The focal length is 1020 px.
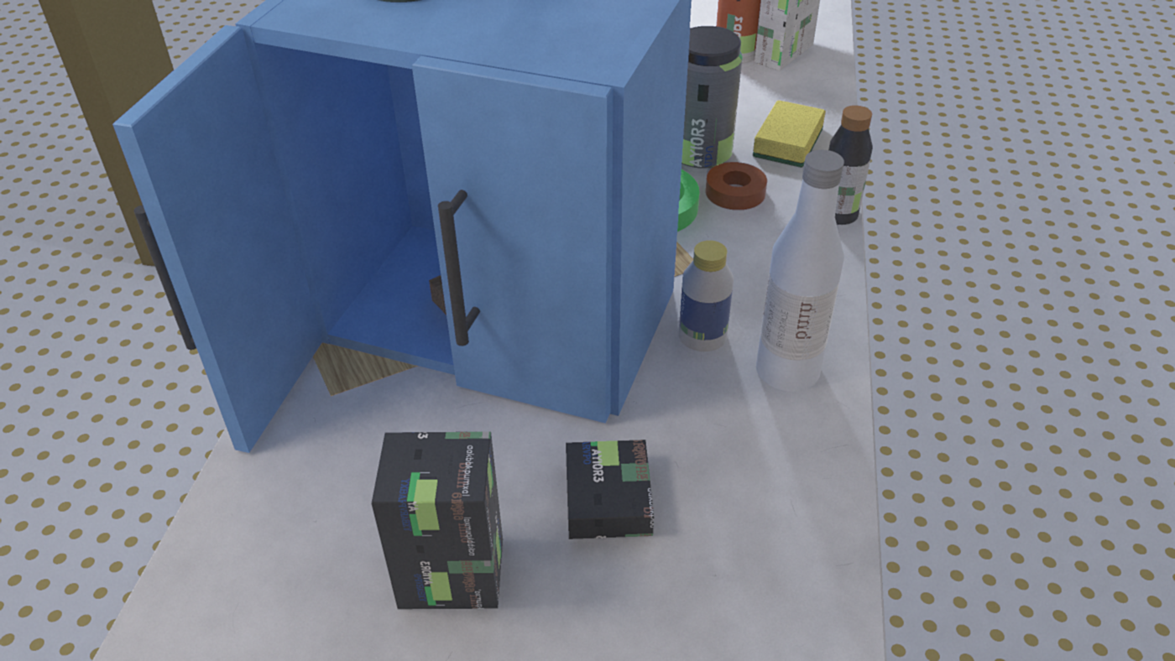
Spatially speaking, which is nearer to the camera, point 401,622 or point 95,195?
point 401,622

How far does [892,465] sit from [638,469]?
1217mm

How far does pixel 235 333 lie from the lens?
82.7 cm

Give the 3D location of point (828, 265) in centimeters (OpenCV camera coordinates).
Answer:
(19.9, -5.4, 84.0)

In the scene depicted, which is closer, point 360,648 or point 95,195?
point 360,648

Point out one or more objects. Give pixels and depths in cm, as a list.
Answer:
- box (440, 519): 69.4 cm

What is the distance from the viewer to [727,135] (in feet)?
3.87

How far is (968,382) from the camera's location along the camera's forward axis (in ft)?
6.81

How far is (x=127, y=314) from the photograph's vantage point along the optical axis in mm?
2255

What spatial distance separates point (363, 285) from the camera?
102.6 cm

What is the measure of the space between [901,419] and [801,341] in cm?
120.5

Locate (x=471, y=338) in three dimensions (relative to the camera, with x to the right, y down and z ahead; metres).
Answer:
(-0.102, 0.007, 0.888)

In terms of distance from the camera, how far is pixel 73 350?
2174 millimetres

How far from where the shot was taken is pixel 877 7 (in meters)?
3.34

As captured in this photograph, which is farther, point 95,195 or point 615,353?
point 95,195

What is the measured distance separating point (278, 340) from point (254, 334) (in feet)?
0.14

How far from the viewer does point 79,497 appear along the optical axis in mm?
1882

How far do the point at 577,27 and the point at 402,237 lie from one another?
401mm
